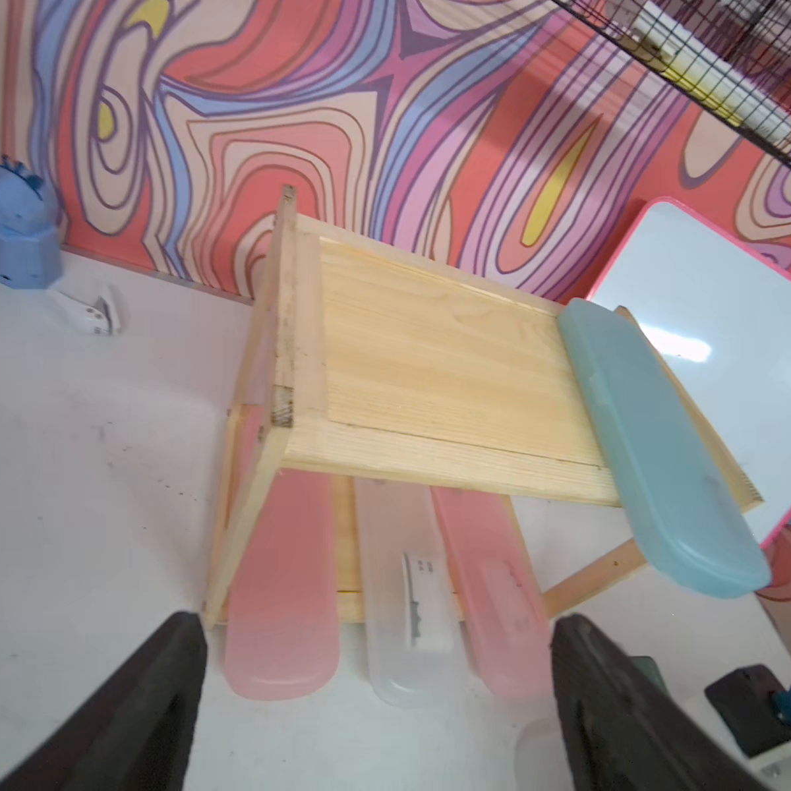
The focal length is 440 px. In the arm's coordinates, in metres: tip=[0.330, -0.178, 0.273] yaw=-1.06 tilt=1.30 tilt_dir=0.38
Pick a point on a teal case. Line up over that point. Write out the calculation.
Teal case: pixel (690, 528)
Where the gripper would land: below the image
Offset right in the image: about 0.184 m
Offset up in the image: about 0.081 m
Image right, in the arm's axes = (cos(yaw), sin(yaw)) = (cos(-1.06), sin(-1.06)) = (0.489, -0.872)
Image up, in the arm's axes = (-sin(yaw), cos(yaw)) = (0.872, 0.489)
Move = offset right * image right + offset up * image up = 0.184 * (0.489, -0.872) + 0.081 * (0.872, 0.489) = (0.161, -0.121) m
Goal = tip + move = (0.330, -0.178) + (0.161, -0.121) = (0.491, -0.299) m
Length of the move = sqrt(0.161^2 + (-0.121)^2) = 0.201 m
Lined up before moving (within 0.02 m)? 0.201 >= 0.02, so no
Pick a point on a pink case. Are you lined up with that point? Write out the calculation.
Pink case: pixel (505, 619)
Where the gripper would land: below the image
Offset right in the image: about 0.216 m
Offset up in the image: about 0.108 m
Image right, in the arm's axes = (cos(yaw), sin(yaw)) = (cos(-1.06), sin(-1.06)) = (0.489, -0.872)
Image up, in the arm's axes = (-sin(yaw), cos(yaw)) = (0.872, 0.489)
Move = offset right * image right + offset up * image up = 0.216 * (0.489, -0.872) + 0.108 * (0.872, 0.489) = (0.200, -0.136) m
Goal = tip + move = (0.330, -0.178) + (0.200, -0.136) = (0.530, -0.314) m
Length of the move = sqrt(0.200^2 + (-0.136)^2) = 0.242 m
Lined up (within 0.02 m)? 0.242 >= 0.02, so no
